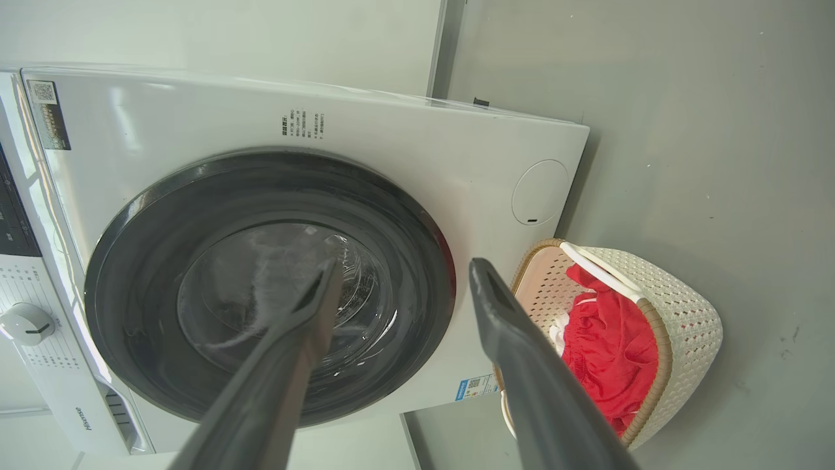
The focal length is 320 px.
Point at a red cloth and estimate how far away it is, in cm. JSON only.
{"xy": [610, 356], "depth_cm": 42.4}
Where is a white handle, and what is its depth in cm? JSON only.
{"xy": [633, 294], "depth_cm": 30.0}
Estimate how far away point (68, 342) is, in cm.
43.0
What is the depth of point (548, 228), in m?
0.534
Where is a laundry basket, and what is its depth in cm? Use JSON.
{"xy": [682, 317], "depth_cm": 30.6}
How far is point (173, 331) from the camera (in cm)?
43.2
